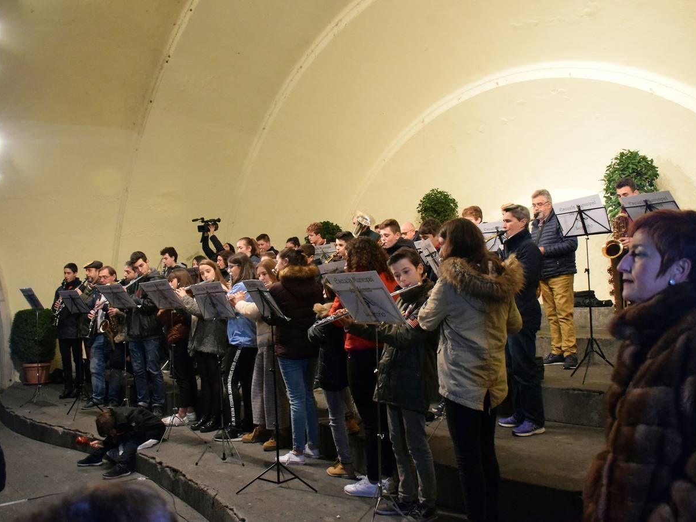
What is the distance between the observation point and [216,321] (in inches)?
246

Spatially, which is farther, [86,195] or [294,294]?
[86,195]

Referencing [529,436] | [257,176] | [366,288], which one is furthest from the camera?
[257,176]

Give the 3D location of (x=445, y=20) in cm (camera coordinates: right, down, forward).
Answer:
(160, -395, 1037)

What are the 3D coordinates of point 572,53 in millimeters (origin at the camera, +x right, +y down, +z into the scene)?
(3429, -3171, 9635)

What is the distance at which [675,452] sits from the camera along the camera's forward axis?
1.74 metres

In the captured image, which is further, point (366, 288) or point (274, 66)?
point (274, 66)

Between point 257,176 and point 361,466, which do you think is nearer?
point 361,466

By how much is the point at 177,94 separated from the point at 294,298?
24.7ft

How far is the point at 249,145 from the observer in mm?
12830

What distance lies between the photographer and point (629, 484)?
1.81 metres

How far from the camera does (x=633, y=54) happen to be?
29.4 feet

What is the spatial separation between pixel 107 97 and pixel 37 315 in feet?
13.0

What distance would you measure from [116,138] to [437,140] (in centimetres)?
593

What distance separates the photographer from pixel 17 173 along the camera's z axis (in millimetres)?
11076

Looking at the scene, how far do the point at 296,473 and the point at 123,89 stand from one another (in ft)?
28.2

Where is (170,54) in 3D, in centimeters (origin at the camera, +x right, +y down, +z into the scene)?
(-305, -357, 1097)

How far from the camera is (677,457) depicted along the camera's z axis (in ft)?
5.72

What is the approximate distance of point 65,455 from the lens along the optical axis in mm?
6908

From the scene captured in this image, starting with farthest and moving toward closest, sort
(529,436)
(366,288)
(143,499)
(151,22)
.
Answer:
(151,22) → (529,436) → (366,288) → (143,499)

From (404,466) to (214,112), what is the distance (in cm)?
936

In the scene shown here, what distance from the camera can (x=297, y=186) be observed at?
44.0ft

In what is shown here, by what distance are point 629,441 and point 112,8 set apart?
1049 centimetres
